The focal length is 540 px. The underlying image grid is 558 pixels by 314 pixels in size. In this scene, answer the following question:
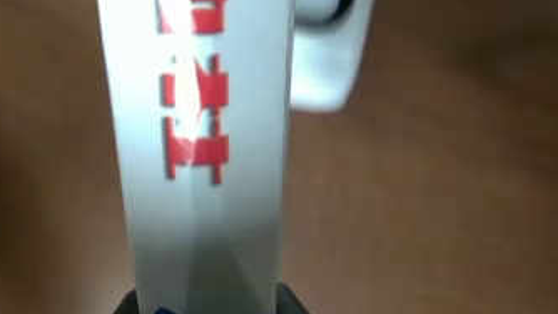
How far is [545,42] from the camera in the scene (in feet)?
1.013

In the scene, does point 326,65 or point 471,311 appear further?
point 471,311

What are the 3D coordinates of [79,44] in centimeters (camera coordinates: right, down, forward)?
(-11.8, -6.6, 30.4)

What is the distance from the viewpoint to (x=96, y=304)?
0.970 feet

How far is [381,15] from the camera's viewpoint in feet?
1.011

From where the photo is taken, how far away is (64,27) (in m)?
0.304

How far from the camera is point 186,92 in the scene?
6.2 cm

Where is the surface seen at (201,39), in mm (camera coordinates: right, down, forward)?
(-9, -13, 60)

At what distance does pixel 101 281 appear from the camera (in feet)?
0.973

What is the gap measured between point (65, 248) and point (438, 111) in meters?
0.219

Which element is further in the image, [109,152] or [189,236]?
[109,152]

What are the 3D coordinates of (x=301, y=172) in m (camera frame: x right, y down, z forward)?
(0.011, 0.008, 0.302)

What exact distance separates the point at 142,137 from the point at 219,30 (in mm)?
15

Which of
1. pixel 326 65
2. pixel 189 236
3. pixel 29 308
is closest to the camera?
pixel 189 236

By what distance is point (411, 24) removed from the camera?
0.308m

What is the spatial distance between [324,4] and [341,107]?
80 millimetres

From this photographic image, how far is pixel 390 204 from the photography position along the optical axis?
302 mm

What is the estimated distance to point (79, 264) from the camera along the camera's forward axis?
0.297 m

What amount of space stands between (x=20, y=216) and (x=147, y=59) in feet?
0.908

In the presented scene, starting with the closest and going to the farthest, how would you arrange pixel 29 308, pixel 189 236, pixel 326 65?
pixel 189 236 < pixel 326 65 < pixel 29 308

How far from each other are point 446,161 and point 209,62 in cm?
26.2

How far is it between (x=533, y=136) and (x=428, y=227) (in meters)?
0.073

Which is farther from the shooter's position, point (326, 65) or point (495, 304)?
point (495, 304)
